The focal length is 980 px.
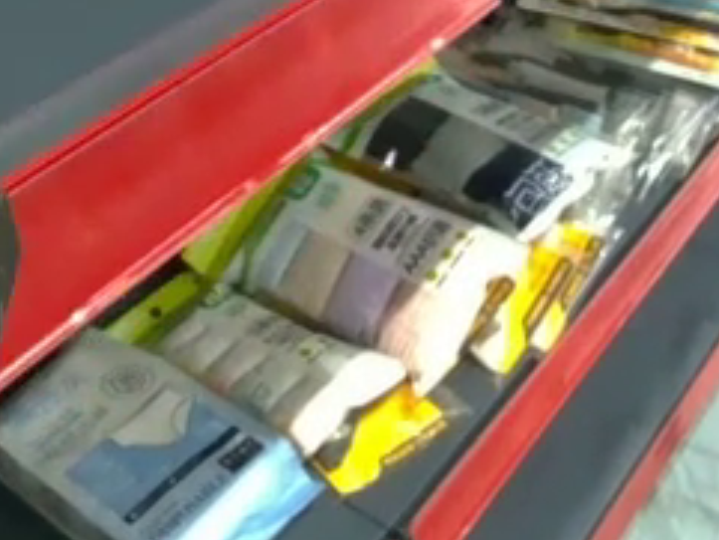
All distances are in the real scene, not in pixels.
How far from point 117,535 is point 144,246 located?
385 millimetres

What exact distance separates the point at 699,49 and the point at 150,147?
90.8 centimetres

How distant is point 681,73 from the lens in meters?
1.014

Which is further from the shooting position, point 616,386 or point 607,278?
point 616,386

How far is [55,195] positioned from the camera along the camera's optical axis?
232 millimetres

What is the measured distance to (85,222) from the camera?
239mm

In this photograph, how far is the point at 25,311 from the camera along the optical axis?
0.749ft

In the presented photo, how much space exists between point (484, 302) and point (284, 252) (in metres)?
0.165

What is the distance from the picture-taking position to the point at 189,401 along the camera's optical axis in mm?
674

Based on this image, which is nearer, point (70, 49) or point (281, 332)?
point (70, 49)

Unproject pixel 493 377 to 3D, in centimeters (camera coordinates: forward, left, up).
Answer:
(74.0, -9.9, -8.1)

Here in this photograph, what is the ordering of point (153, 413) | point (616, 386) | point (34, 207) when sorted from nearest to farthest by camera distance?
point (34, 207)
point (153, 413)
point (616, 386)

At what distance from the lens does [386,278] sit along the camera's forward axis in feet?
2.399

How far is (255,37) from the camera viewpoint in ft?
0.906

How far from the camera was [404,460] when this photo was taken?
687 millimetres

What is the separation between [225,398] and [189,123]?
0.441 meters

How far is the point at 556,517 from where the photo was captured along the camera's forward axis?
3.575 ft

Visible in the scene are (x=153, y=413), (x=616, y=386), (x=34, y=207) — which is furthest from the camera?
(x=616, y=386)

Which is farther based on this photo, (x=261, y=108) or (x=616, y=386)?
(x=616, y=386)

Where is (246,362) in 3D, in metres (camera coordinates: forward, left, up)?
(0.704, 0.083, -0.067)

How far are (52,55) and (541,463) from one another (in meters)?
0.971

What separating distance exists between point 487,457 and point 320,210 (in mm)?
232

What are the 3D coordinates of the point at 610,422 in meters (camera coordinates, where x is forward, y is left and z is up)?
(1.189, -0.299, -0.183)
